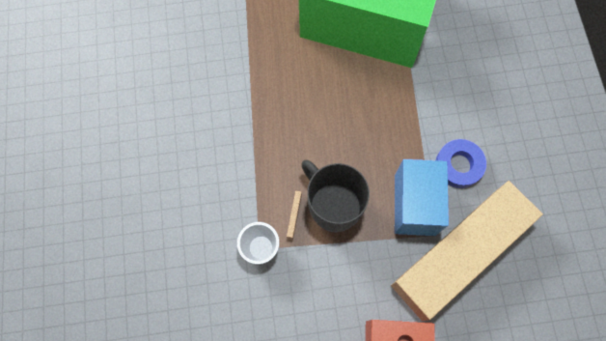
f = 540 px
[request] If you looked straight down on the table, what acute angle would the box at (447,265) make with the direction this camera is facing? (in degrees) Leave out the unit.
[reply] 52
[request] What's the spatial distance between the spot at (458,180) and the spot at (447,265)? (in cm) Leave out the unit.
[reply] 12.8
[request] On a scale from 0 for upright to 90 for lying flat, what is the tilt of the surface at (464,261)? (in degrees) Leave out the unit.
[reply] 90
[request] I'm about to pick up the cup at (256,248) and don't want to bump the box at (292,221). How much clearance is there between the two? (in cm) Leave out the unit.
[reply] 1.5
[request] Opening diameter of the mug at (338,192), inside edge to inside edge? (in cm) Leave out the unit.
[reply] 7.4
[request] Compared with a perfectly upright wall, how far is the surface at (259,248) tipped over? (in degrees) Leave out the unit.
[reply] 90
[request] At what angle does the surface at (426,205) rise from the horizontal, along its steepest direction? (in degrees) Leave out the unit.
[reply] 0
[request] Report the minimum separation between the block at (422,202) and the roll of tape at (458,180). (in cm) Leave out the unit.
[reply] 0.6
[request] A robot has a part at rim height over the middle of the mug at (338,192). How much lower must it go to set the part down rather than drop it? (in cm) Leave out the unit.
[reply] 7.8
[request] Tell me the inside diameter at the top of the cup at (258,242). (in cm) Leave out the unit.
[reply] 4.7
